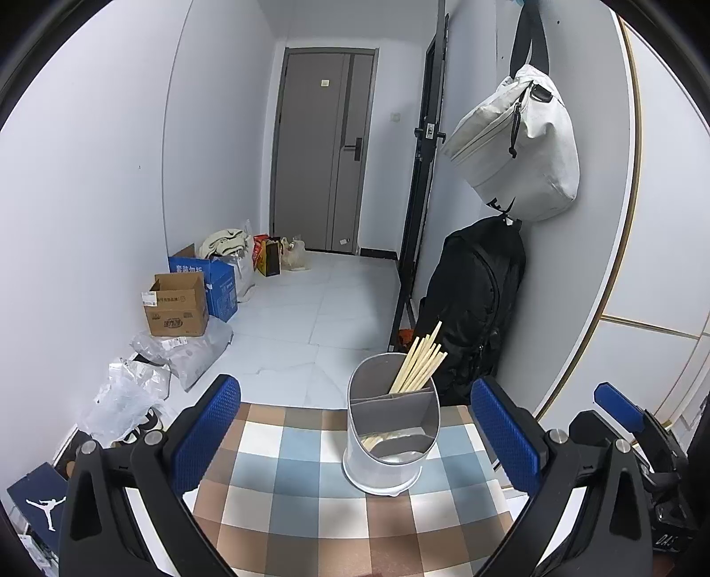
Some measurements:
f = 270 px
<question>Compute the norm of the vector from the checked counter seen at 284,497 to the white utensil holder seen at 391,440. Measure in inches. Number only.</question>
<answer>7</answer>
<question>What's the distance from my viewpoint to the checked counter seen at 284,497 in inches? Number only.</question>
<answer>12</answer>
<question>So how far away from us is the white utensil holder seen at 391,440 in this picture in inches? Number only.</question>
<answer>11</answer>
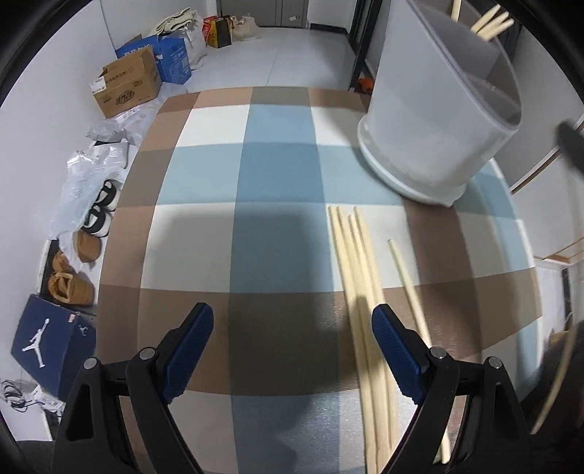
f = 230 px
<question>Compute the norm of the vector from the holder seen at 431,120 to the surface at 352,108. Measure in inches. Number only.</question>
<answer>5</answer>
<question>What's the distance from my viewpoint to the surface at 141,325 in inches? Number only.</question>
<answer>5</answer>
<question>So how far away from us is the holder seen at 431,120 in this picture in inches? Number only.</question>
<answer>4</answer>
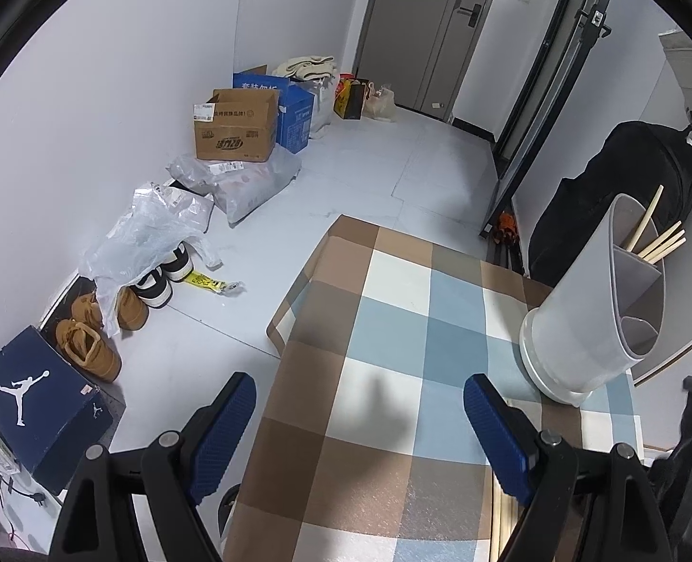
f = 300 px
<question>Compute the norm of the vector from the cardboard box seen at 235,126 to the surface at 448,183. Measure in inches. Number only.</question>
<answer>39</answer>
<question>What's the distance from my viewpoint to the cardboard box seen at 235,126 in inches? Number only.</question>
<answer>32</answer>
<question>So how far away from us is the surface at 246,362 in this picture in inches? Number only.</question>
<answer>25</answer>
